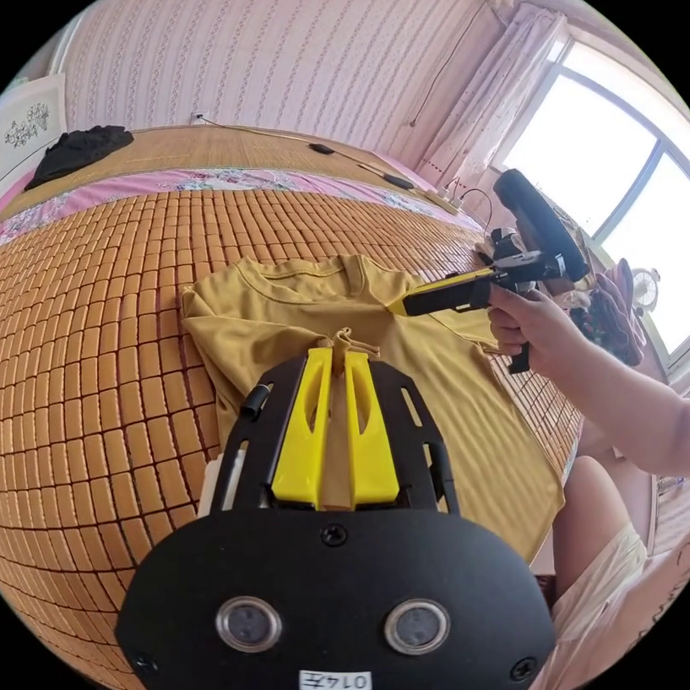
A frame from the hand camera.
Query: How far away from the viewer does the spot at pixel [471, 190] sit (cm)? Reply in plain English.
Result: Around 140.2 centimeters.
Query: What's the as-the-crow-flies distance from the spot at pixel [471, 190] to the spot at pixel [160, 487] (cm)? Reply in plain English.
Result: My estimate is 209.1 centimeters.
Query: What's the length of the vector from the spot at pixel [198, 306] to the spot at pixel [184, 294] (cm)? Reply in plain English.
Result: That's roughly 2.7 centimeters.
